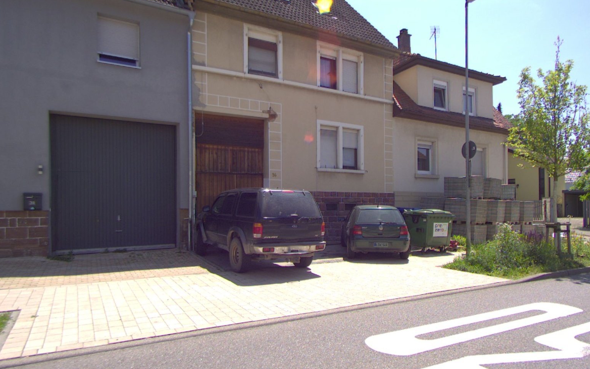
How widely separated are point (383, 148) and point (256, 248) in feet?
31.2

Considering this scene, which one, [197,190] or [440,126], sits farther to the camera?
[440,126]

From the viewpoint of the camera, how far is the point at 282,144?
13.1 metres

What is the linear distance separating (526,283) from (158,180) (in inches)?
384

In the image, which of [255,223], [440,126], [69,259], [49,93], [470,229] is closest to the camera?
[255,223]

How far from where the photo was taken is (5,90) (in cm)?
913

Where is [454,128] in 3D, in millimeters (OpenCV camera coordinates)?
(7420, -2519, 17654)

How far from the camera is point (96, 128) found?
34.6ft

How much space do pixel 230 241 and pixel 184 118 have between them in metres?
4.72

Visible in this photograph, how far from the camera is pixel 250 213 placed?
7.47 meters

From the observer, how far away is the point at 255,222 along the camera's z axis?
740cm

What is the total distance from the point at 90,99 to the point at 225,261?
547 centimetres

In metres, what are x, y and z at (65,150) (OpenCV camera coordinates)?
(-6.16, -0.88, 10.16)

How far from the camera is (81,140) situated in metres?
10.4

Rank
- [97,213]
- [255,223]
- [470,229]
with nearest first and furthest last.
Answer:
1. [255,223]
2. [97,213]
3. [470,229]

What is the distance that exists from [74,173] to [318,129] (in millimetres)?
8031

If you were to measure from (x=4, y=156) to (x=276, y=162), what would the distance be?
7400mm

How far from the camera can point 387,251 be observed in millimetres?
11273

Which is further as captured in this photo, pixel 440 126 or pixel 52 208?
pixel 440 126

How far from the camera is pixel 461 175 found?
14.6 meters

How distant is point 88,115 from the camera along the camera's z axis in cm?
1053

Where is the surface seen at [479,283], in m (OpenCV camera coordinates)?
(3.49, 1.78, 7.02)

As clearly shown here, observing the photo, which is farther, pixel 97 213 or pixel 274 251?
pixel 97 213
